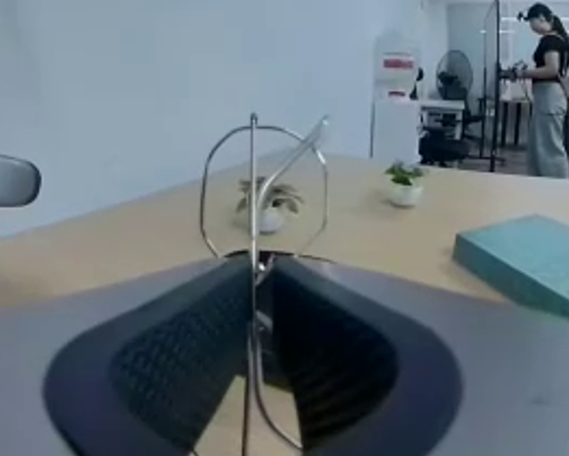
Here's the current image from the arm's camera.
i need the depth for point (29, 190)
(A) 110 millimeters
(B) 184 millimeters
(B)
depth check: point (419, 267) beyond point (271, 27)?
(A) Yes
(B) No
(B)
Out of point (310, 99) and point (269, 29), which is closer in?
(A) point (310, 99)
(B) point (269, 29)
(B)
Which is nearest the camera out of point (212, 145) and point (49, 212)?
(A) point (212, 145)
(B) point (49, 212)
(B)
